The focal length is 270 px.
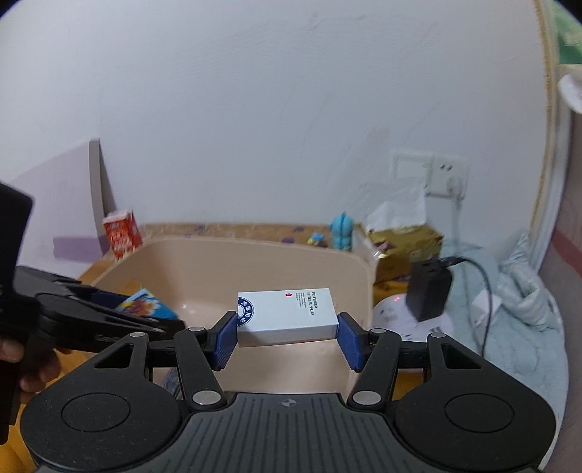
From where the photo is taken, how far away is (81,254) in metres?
0.721

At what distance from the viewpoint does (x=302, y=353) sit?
1.027ft

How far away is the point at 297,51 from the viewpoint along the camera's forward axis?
1.397 ft

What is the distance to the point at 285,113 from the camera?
0.503 meters

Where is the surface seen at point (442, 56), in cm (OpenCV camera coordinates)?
(30.0, -39.1, 36.0)

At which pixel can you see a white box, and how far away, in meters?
[287,316], 0.133 meters

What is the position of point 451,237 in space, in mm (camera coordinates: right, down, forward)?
(377, -42, 554)

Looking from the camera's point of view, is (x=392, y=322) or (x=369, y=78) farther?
(x=369, y=78)

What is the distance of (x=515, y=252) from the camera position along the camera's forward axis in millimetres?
484

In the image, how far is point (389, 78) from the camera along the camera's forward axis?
0.419 metres

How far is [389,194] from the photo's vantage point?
0.427 metres

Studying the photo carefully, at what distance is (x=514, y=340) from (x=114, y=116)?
3.485 feet

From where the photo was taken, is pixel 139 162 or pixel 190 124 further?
pixel 139 162

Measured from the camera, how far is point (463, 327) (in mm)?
388

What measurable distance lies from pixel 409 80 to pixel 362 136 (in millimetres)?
156

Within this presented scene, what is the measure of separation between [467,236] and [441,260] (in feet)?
1.184

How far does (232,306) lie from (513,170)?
64.6 centimetres

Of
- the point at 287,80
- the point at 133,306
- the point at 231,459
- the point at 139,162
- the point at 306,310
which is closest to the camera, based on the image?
the point at 231,459
